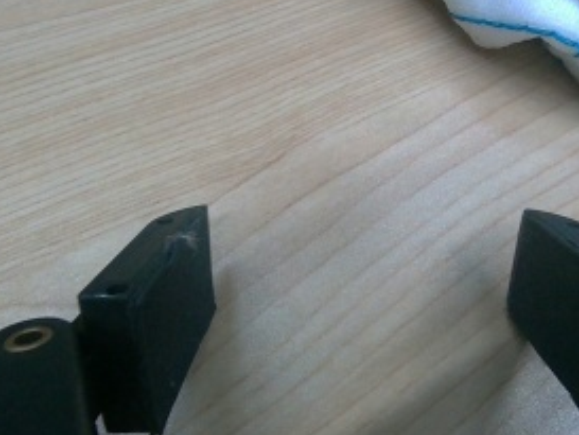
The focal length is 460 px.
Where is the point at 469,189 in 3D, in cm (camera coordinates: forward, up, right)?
(11.5, 0.7, 4.6)

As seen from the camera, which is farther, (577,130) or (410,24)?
(410,24)

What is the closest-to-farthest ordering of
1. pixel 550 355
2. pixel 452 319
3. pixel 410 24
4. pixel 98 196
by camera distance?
1. pixel 550 355
2. pixel 452 319
3. pixel 98 196
4. pixel 410 24

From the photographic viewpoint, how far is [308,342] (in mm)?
98

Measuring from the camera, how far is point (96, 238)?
113 mm

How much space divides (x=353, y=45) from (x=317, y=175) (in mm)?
50

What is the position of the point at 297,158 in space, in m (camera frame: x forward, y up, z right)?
(0.122, 0.016, 0.002)

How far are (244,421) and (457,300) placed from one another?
52 millimetres

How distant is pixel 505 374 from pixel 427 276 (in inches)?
1.03

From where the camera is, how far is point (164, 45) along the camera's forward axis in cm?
14.6

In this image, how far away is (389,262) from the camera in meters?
0.106

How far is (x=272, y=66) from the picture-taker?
0.139m

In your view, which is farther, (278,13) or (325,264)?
(278,13)

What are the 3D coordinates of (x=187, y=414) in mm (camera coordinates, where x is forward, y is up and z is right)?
(93, -40, -20)

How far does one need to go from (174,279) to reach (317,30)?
0.103 meters

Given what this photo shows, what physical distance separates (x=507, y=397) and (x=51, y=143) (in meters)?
0.129

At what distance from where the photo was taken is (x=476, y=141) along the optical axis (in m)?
0.122

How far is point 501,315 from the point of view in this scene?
9.9 centimetres

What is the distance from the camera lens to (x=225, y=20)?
15.0 cm

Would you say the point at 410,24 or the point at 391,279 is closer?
the point at 391,279

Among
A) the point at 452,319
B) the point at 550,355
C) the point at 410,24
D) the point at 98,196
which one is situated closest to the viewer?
the point at 550,355

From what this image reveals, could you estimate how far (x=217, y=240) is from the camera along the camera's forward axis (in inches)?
4.39

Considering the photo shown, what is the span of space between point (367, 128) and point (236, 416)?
0.262ft
